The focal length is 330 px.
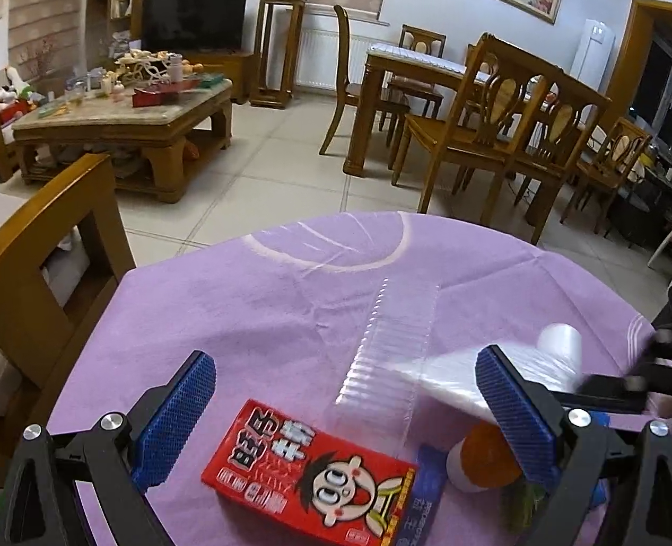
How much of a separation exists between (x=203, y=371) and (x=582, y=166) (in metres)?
2.98

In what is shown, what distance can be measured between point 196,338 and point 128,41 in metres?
3.99

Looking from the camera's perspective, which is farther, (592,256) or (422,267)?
(592,256)

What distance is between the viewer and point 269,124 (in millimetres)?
2448

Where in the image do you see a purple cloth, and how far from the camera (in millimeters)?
(300,289), 228 millimeters

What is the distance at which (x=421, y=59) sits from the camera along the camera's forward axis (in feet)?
4.98

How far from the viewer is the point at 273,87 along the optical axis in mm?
2878

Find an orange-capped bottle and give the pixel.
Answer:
(486, 456)

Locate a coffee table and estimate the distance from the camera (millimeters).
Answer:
(130, 120), 1169 millimeters

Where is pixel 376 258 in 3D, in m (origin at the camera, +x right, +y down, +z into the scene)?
(0.033, -0.012, 0.264)

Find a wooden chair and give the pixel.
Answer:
(19, 268)

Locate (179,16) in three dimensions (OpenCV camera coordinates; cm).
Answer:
(-158.7, -252.2, 222.7)

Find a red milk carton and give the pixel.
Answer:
(308,475)

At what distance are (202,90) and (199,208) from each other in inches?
27.69

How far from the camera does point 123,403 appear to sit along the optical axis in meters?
0.14

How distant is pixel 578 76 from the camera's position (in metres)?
2.21

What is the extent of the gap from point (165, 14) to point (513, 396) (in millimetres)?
3822

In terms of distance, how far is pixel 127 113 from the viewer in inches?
47.19

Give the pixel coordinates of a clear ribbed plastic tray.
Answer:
(395,348)

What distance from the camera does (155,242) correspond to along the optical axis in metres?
1.28

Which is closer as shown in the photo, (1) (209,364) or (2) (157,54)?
(1) (209,364)

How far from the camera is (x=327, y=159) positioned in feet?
6.87
